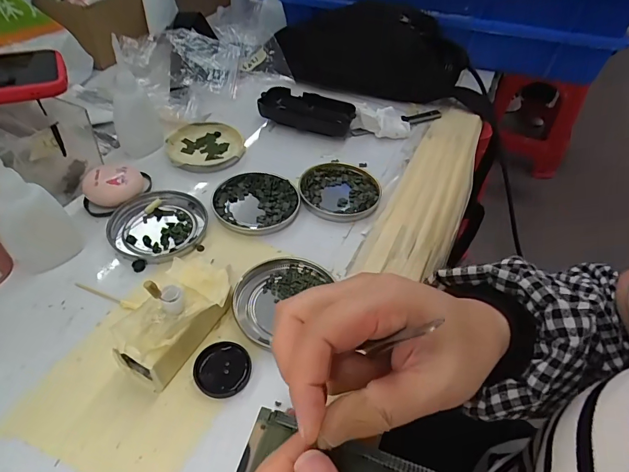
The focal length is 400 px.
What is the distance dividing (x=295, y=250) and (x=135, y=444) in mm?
178

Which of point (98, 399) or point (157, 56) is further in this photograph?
point (157, 56)

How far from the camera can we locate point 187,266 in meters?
0.278

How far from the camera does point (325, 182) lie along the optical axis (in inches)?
15.76

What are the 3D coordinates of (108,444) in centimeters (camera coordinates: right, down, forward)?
(-11.8, 11.9, 22.8)

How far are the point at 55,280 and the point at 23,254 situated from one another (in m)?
0.030

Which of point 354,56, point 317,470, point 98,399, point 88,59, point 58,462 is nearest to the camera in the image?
point 317,470

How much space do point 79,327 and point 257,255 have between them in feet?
0.451

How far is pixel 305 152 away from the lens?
449 mm

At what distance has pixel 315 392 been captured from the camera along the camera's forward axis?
0.162 metres

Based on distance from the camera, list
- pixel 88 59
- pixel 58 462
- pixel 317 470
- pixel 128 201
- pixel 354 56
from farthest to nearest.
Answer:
pixel 354 56, pixel 88 59, pixel 128 201, pixel 58 462, pixel 317 470

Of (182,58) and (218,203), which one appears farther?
(182,58)

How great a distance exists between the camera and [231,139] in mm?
439

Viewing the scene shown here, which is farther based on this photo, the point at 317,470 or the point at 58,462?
the point at 58,462

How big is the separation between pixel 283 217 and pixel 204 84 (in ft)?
0.819

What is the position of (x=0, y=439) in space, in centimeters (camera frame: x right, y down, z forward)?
(-17.8, 11.6, 22.6)

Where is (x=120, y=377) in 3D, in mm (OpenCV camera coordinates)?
(-123, 90, 253)

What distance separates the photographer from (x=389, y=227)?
1.167 feet

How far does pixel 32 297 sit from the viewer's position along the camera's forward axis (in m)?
0.288

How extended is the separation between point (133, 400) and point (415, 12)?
50.5 cm

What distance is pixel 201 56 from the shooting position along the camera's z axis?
513mm

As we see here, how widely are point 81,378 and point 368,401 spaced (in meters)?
0.190

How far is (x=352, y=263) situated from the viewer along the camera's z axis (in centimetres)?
32.8
